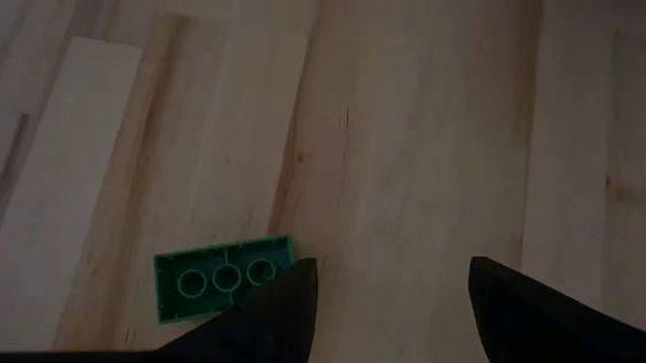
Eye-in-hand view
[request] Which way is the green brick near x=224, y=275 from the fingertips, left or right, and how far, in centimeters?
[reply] 7.5 left
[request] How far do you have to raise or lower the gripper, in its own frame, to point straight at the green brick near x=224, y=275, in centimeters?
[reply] 3.2 down
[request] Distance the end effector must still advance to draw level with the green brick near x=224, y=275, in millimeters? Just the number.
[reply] 57
